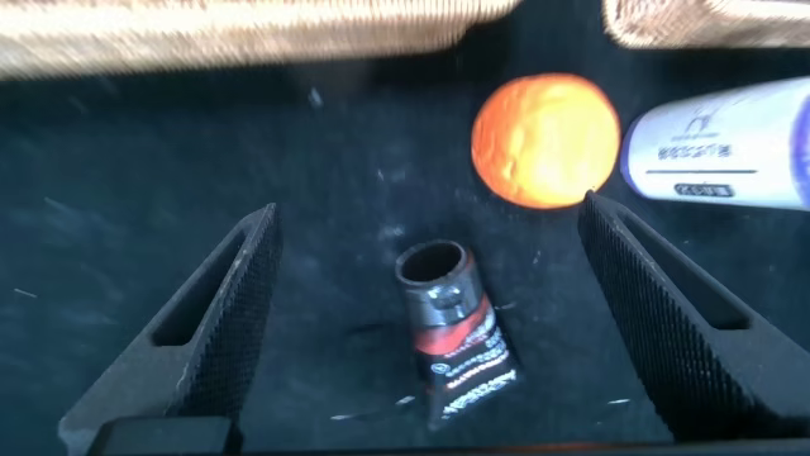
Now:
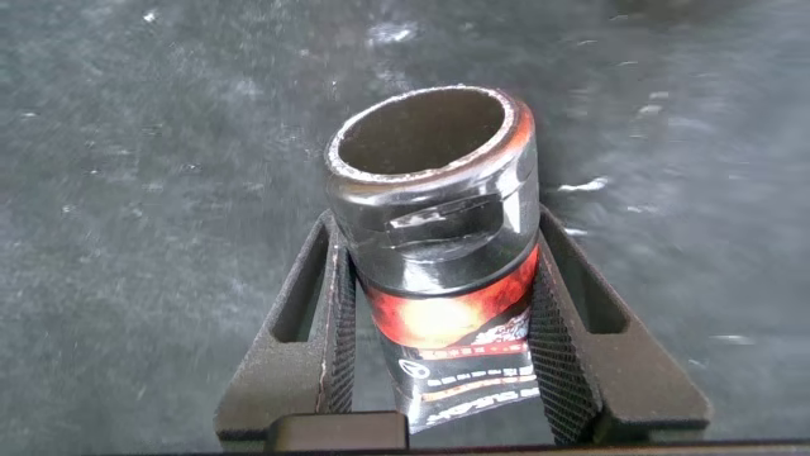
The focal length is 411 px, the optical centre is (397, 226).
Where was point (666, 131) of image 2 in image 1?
[546, 273]
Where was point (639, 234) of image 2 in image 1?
[543, 335]
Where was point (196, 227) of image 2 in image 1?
[273, 347]
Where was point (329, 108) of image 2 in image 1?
[357, 272]
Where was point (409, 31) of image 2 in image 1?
[401, 230]
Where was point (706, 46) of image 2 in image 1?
[558, 228]
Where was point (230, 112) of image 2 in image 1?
[301, 277]
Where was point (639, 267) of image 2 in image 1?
[547, 356]
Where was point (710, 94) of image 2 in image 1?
[566, 252]
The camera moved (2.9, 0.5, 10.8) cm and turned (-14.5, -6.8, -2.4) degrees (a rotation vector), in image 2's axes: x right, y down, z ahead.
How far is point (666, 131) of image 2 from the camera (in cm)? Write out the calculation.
Match in image 1: (546, 273)
Lens distortion: small
Corrected for the turn = (546, 273) rotated by (14.5, 6.8, 2.4) degrees = (604, 176)
Parallax in x = 604 - 666 = -62 px
Pixels from centre = 604 - 397 = 207 px
Depth = (focal length · move right - pixels from centre · move ahead) / parallax = (411 · 2.9 - 207 · 10.8) / (-62) = (1191.9 - 2235.6) / (-62) = -1043.7 / (-62) = 16.8 cm
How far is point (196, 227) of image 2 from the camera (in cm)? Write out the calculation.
Match in image 1: (273, 347)
Lens distortion: small
Corrected for the turn = (273, 347) rotated by (14.5, 6.8, 2.4) degrees = (326, 234)
Parallax in x = 326 - 196 = 130 px
Pixels from centre = 326 - 397 = -71 px
Depth = (focal length · move right - pixels from centre · move ahead) / parallax = (411 · 2.9 - (-71) · 10.8) / 130 = (1191.9 - (-766.8)) / 130 = 1958.7 / 130 = 15.1 cm
